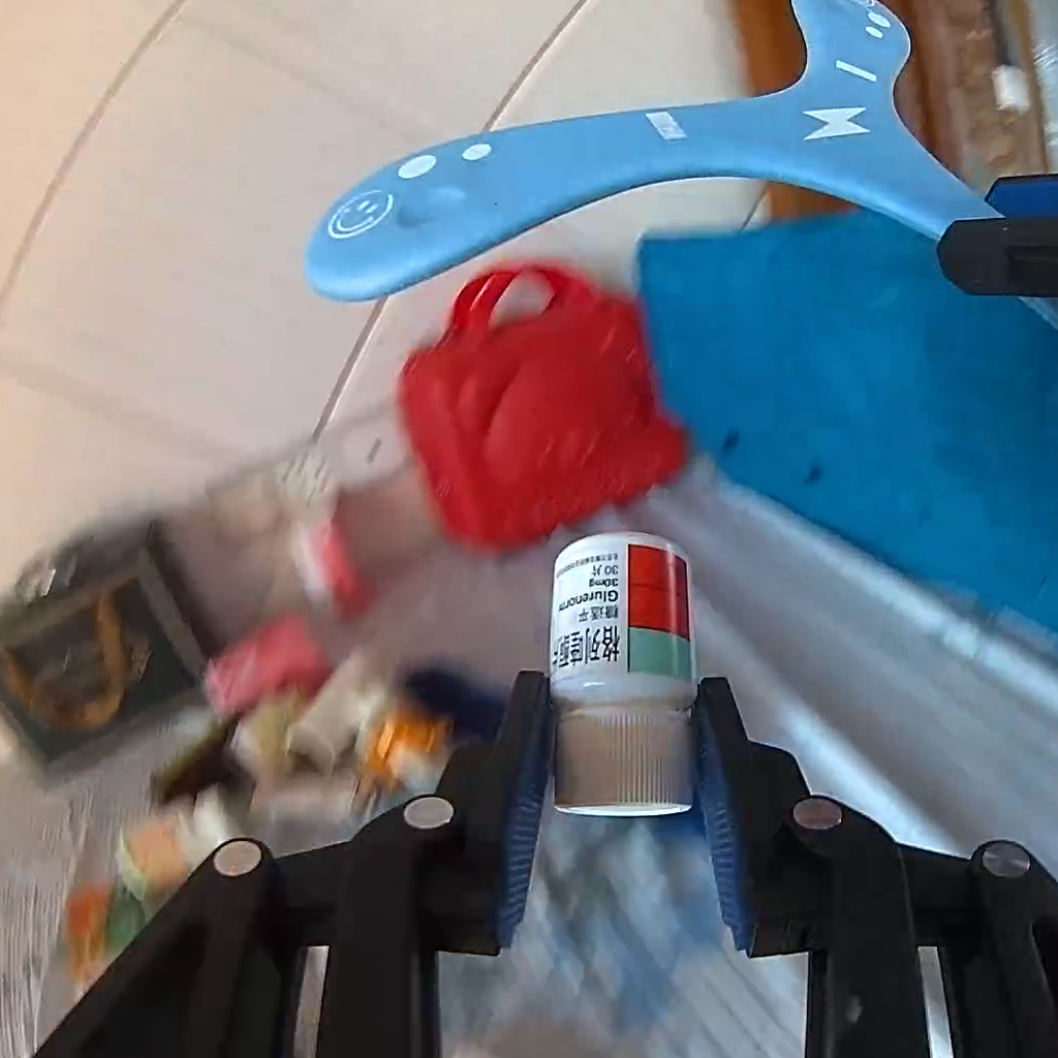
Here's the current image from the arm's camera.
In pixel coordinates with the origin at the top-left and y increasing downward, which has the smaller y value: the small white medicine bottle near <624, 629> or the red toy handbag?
The red toy handbag
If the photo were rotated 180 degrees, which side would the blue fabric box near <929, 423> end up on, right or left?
Left
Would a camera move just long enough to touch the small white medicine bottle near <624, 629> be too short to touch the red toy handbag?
Yes
